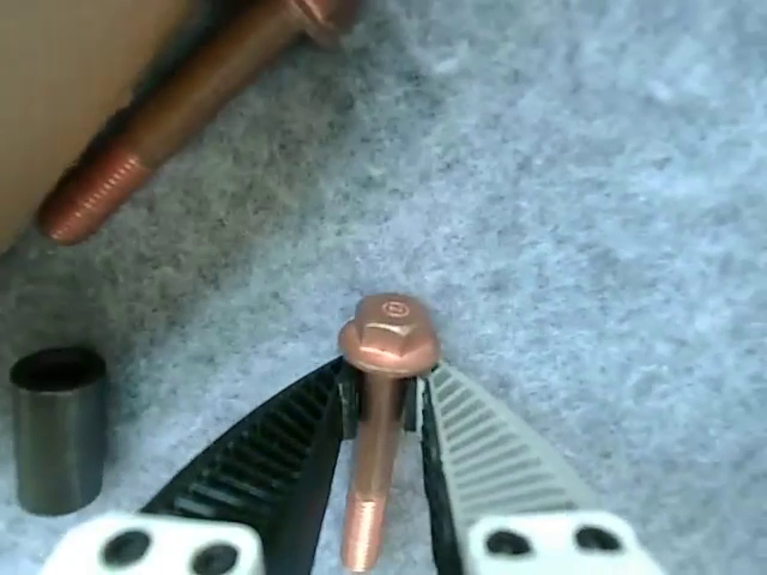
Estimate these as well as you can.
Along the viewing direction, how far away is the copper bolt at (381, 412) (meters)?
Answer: It's 0.11 m away.
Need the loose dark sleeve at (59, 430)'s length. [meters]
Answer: It's about 0.04 m long.
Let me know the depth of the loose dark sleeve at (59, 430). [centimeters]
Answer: Depth: 11 cm.
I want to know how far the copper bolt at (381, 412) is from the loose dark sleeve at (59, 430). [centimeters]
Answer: About 7 cm.
